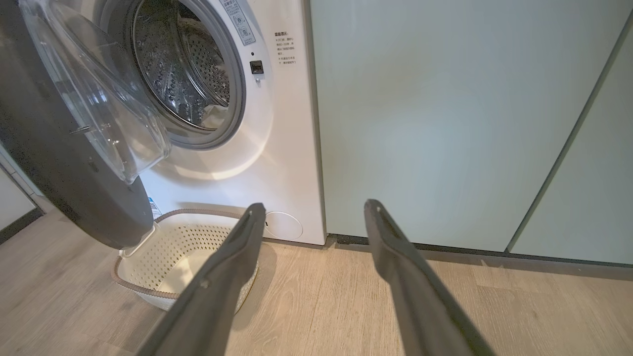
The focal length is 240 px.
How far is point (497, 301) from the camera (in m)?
0.521
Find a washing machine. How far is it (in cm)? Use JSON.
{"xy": [292, 149], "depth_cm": 48.7}
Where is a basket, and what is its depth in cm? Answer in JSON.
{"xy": [188, 242], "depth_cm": 68.5}
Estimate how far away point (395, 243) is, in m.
0.074
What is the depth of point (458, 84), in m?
0.354
